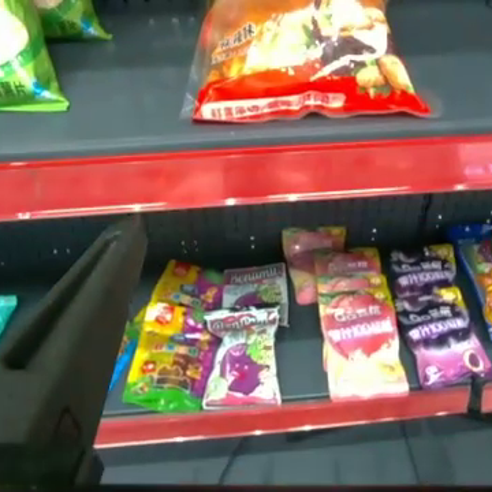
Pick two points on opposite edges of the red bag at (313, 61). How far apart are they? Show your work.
Actual size ≈ 15.2 cm
Edges: (200, 61), (402, 61)
Size in pixels = 402 - 200 = 202 px
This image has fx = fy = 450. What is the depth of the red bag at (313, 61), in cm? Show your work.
Depth = focal length · actual size / size in pixels = 450 · 15.2 / 202 = 33.9 cm
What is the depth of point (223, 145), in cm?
31.6
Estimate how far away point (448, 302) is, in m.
0.71
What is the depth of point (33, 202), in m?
0.31
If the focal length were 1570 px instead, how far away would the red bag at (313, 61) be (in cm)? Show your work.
Depth = focal length · actual size / size in pixels = 1570 · 15.2 / 202 = 118.1 cm
